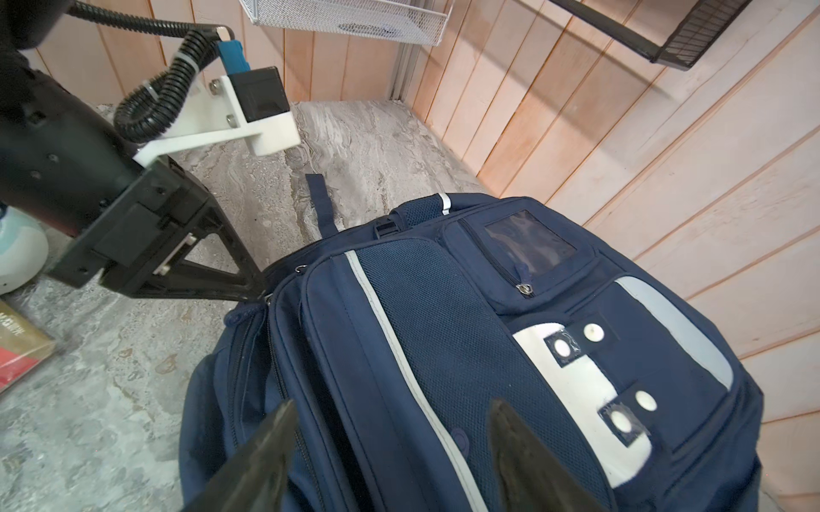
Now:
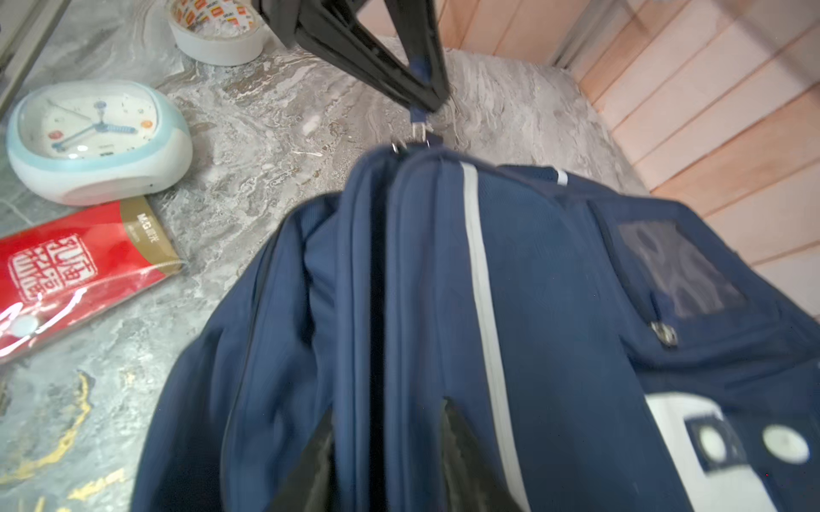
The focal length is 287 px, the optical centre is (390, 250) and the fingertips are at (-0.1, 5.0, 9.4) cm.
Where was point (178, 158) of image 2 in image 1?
[31, 253]
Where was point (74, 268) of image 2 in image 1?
out of view
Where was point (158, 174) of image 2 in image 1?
[10, 272]
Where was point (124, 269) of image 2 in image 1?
out of view
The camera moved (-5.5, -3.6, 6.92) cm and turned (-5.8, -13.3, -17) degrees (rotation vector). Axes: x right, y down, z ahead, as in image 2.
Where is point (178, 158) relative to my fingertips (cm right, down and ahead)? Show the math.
Match in image 1: (31, 253)
Lens distortion: small
Corrected for the turn = (31, 253) rotated by (5.8, 13.3, 17) degrees = (175, 150)
Disparity in y = 150 − 158 = -8 px, too small to triangulate
Depth ≈ 22.6 cm
Right of the camera ≈ -16.7 cm
Down from the camera ≈ -6.8 cm
From the fingertips = (right, down, depth) − fingertips = (-16.7, -6.8, 22.6) − (-0.1, 5.0, 9.4) = (-16.6, -11.8, 13.2) cm
Between the fingers? no
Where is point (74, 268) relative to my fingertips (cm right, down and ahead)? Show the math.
Match in image 1: out of view, so can't triangulate
Depth ≈ 18.9 cm
Right of the camera = (x − centre x) × depth ÷ focal length = (74 − 390) × 18.9 ÷ 287 = -20.8 cm
Down from the camera = (y − centre y) × depth ÷ focal length = (268 − 250) × 18.9 ÷ 287 = 1.2 cm
From the fingertips = (right, down, depth) − fingertips = (-20.8, 1.2, 18.9) − (-0.1, 5.0, 9.4) = (-20.7, -3.8, 9.5) cm
Between the fingers? no
